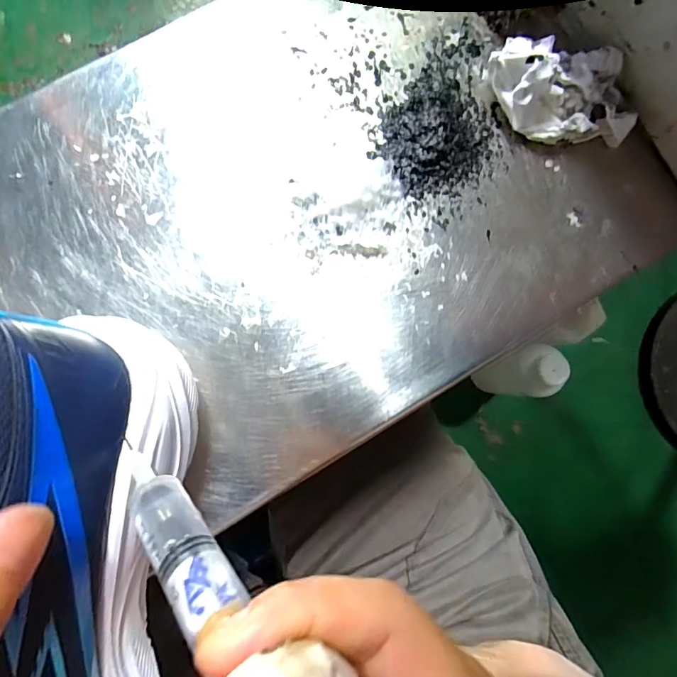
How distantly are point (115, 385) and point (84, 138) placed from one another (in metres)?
0.14

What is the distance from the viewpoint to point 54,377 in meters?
0.14

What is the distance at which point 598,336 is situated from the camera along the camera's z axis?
103.8 cm

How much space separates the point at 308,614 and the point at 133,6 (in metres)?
0.33

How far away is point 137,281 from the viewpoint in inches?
8.92

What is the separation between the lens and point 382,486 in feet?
1.30

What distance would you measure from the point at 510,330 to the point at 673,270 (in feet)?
3.28

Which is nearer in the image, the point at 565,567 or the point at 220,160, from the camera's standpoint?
the point at 220,160

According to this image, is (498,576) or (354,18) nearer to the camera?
(354,18)

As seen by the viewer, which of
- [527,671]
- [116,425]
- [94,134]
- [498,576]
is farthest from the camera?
[498,576]

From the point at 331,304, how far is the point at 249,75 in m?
0.13

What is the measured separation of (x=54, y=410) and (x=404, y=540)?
0.999 ft

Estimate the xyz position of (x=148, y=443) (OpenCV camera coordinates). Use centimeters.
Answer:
(-6.9, 3.8, 16.6)

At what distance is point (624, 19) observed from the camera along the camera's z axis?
0.23m

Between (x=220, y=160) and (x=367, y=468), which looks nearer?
(x=220, y=160)

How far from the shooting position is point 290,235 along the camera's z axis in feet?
0.77

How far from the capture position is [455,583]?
0.37m

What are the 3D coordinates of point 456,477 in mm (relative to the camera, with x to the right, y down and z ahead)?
(107, 125, 416)

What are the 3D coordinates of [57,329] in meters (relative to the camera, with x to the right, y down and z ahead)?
(-0.095, -0.003, 0.155)

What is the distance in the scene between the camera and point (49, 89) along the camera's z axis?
0.763 feet

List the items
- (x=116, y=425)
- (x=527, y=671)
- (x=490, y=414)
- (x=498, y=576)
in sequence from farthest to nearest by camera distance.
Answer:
(x=490, y=414) → (x=498, y=576) → (x=527, y=671) → (x=116, y=425)

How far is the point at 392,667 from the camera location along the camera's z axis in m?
0.10

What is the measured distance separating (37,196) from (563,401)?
1.09m
